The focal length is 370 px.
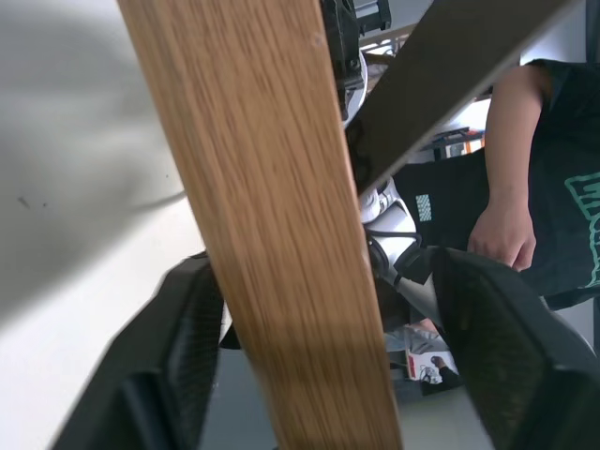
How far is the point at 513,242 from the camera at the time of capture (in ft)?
2.123

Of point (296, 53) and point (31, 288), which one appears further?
point (31, 288)

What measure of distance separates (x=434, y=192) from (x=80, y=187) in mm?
731

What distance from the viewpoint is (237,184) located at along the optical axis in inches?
2.78

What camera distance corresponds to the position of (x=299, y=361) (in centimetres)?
7.8

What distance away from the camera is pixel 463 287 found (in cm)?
8.3

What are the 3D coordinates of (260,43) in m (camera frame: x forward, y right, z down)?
(0.066, -0.007, -0.033)

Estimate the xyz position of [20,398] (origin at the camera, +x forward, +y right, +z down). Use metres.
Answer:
(0.156, -0.119, 0.074)

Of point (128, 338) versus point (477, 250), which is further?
point (477, 250)

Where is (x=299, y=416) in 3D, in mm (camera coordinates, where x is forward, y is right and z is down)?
(81, 0, 42)

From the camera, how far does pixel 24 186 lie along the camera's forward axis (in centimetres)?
17.4

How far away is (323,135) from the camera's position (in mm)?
69

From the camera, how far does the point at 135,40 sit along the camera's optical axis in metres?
0.066

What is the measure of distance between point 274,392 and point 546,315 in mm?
55

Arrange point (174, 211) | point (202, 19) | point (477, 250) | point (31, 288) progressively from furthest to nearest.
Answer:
1. point (477, 250)
2. point (174, 211)
3. point (31, 288)
4. point (202, 19)

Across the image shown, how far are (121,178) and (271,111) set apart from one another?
0.194 m

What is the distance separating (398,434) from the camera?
0.264 ft

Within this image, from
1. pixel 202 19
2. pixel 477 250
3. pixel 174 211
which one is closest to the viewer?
pixel 202 19

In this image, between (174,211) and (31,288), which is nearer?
(31,288)

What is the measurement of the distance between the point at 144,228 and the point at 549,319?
23.4 cm

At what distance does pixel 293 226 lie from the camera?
7.3cm

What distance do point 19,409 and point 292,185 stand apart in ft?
0.549

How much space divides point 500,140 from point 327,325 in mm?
760
